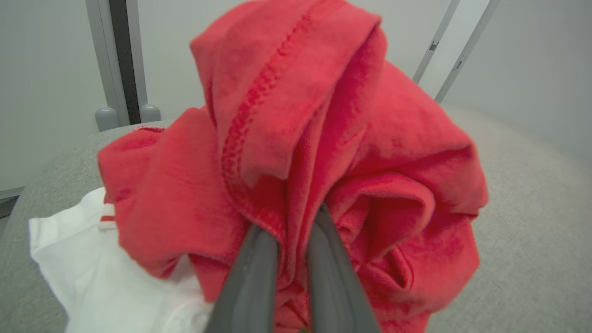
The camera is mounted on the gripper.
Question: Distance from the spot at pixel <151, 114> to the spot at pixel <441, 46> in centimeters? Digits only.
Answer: 107.1

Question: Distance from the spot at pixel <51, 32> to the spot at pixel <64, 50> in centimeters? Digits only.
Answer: 3.1

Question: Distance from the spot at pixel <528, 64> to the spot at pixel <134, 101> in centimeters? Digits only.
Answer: 107.8

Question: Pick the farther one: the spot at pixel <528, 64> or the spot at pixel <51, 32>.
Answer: spot at pixel <528, 64>

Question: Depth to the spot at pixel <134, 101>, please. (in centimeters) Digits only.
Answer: 48.2

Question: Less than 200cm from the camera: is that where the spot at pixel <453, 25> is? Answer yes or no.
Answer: yes

